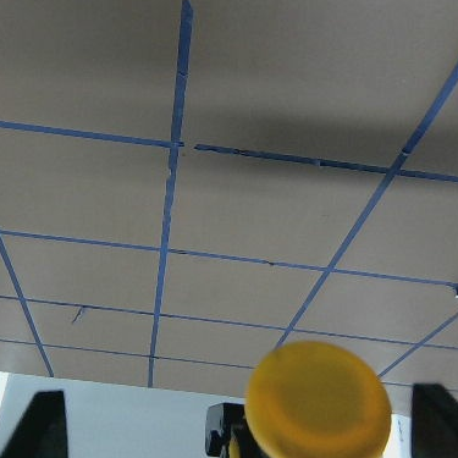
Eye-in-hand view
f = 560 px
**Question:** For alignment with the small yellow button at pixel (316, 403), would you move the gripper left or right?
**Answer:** right

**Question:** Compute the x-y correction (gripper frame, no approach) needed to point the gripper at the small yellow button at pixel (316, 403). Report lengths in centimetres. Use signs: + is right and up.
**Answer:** [3.5, -2.7]

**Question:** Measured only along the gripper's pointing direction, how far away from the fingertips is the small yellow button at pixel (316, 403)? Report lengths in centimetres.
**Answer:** 5.6

